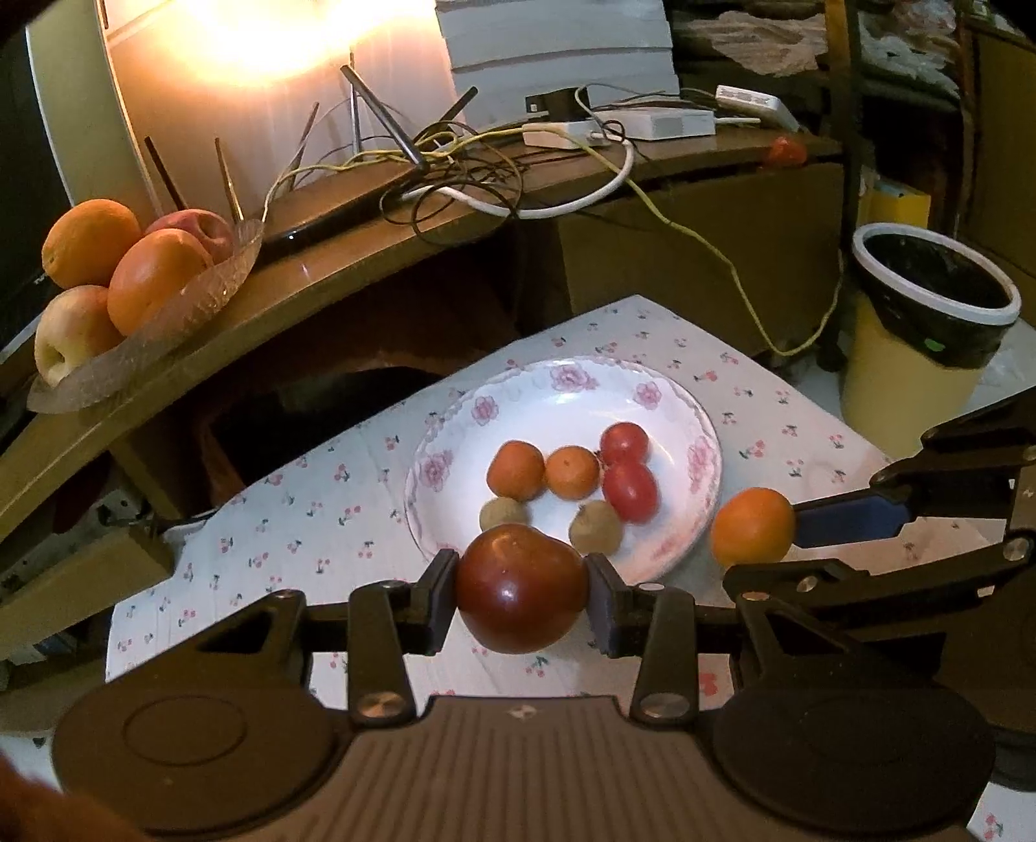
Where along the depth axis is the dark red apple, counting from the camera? 12.4 cm.
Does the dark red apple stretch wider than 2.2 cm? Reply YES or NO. YES.
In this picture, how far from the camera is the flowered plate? 27.1 cm.
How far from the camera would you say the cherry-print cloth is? 32.3 cm.
